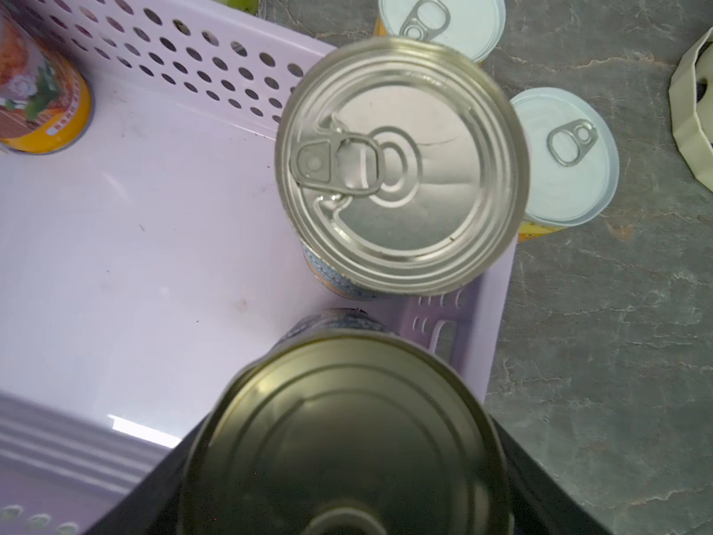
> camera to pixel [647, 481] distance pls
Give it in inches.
I'd say 8.5 inches.
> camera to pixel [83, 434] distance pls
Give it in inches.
I'd say 6.7 inches.
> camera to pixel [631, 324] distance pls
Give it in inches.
I'd say 9.0 inches.
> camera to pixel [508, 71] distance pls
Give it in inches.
I'd say 9.5 inches.
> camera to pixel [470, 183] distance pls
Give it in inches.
I'd say 3.2 inches.
